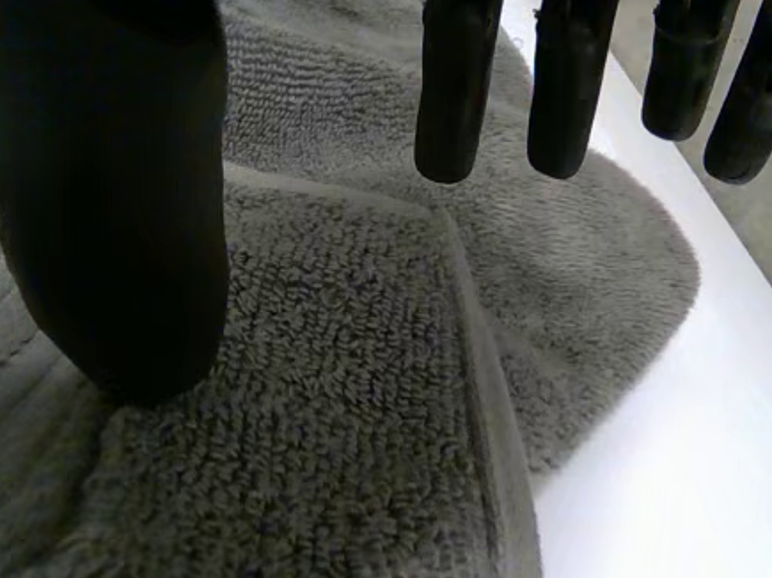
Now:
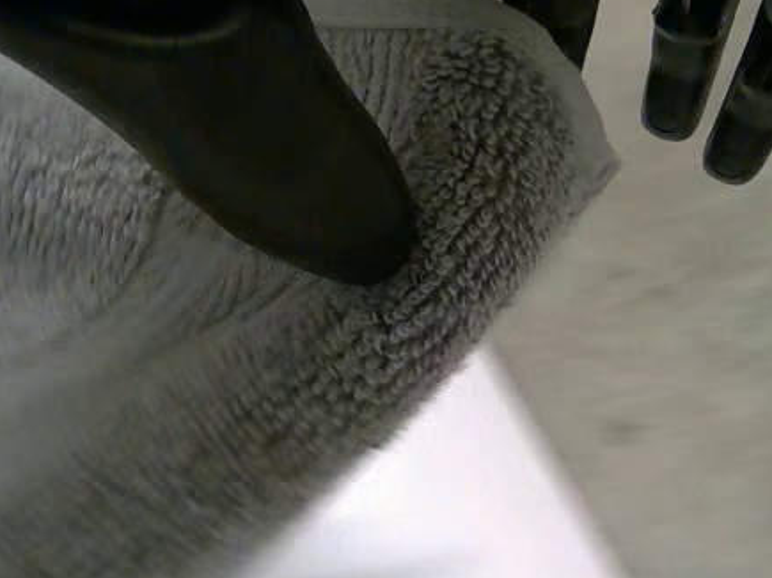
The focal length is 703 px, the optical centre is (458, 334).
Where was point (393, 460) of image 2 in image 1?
[687, 348]
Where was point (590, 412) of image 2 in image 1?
out of view
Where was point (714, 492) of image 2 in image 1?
out of view
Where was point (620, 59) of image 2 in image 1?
out of view
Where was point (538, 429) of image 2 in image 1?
out of view
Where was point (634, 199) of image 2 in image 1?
out of view
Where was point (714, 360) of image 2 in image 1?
out of view
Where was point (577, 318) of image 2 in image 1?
out of view
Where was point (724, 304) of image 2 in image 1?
out of view
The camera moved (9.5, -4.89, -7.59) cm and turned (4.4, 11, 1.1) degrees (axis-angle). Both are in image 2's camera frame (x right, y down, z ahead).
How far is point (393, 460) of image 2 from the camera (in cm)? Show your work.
In image 1: (687, 348)
Lens distortion: small
Corrected for the turn = (687, 348) rotated by (-4.4, -11, -1.1) degrees = (546, 398)
Disparity in x = 546 - 393 = 153 px
Pixels from centre = 546 - 458 = 88 px
Depth = (focal length * move right - pixels from centre * move ahead) / disparity = (703 * 9.5 - 88 * (-7.59)) / 153 = (6678.5 - (-667.92)) / 153 = 7346.42 / 153 = 48.0 cm
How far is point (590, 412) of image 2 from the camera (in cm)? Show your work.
In image 1: out of view, so can't triangulate
Depth: about 61.2 cm
